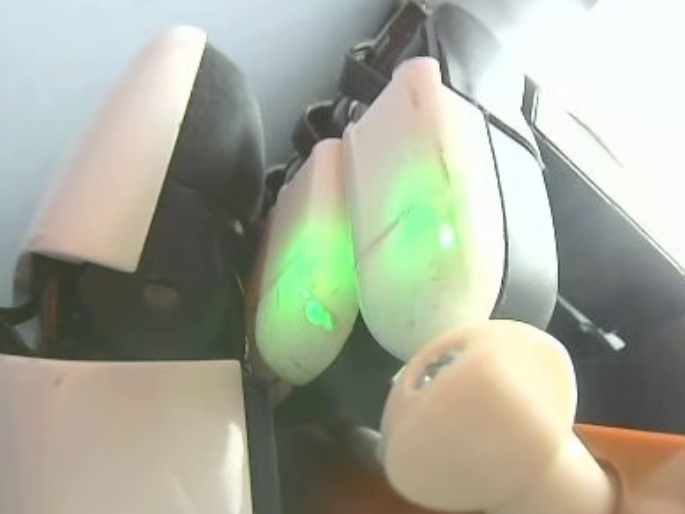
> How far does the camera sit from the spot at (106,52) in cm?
35.9
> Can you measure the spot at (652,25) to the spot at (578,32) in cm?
4.8
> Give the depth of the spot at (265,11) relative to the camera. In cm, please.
40.7
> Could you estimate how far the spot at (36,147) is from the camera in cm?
40.4
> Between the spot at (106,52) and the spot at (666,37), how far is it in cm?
33.5
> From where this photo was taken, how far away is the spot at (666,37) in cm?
35.5
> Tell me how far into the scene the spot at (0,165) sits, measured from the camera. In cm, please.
39.9
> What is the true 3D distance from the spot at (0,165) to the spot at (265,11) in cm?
18.5
